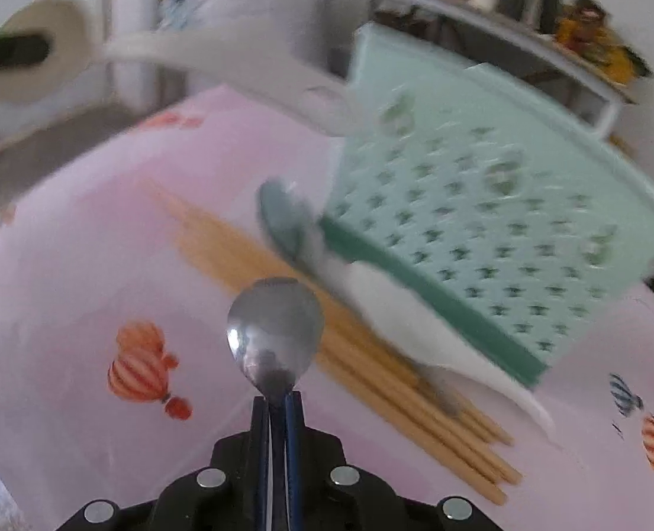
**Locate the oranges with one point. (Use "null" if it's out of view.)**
null

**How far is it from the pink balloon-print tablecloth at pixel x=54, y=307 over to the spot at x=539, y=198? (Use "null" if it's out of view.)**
Roughly 262 millimetres

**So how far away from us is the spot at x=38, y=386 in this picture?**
Roughly 132 millimetres

